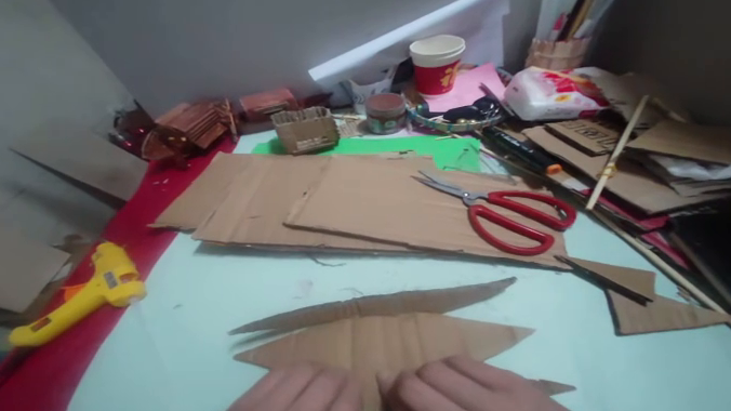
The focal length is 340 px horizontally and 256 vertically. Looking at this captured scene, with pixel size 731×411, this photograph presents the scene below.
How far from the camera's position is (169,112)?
493 millimetres

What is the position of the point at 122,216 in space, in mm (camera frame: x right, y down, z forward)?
(-322, 20, 432)

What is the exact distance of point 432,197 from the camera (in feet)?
1.190

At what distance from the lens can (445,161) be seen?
0.430 meters

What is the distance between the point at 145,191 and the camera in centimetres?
47.0

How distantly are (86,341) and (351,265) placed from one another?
0.253m

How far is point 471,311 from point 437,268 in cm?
5.7

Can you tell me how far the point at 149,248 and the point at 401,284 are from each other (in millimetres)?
289

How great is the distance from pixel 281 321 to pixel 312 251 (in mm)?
92

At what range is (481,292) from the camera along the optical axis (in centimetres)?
27.4

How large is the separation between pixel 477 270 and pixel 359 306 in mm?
116

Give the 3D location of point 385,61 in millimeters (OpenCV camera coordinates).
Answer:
(30, -289, 510)

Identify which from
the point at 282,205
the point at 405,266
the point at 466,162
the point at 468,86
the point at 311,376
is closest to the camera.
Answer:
the point at 311,376

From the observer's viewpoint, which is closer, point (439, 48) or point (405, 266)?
point (405, 266)

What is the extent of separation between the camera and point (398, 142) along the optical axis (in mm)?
486

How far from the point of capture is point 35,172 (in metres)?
1.162

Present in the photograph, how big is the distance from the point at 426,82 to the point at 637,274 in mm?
412

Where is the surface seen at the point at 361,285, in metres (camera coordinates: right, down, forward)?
(-0.004, 0.098, 0.311)

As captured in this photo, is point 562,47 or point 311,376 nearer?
point 311,376

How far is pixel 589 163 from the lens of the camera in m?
0.359

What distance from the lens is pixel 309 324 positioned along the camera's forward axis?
271 mm

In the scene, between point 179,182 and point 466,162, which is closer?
point 466,162

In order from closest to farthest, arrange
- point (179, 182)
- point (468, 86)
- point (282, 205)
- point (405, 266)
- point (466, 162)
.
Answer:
1. point (405, 266)
2. point (282, 205)
3. point (466, 162)
4. point (179, 182)
5. point (468, 86)
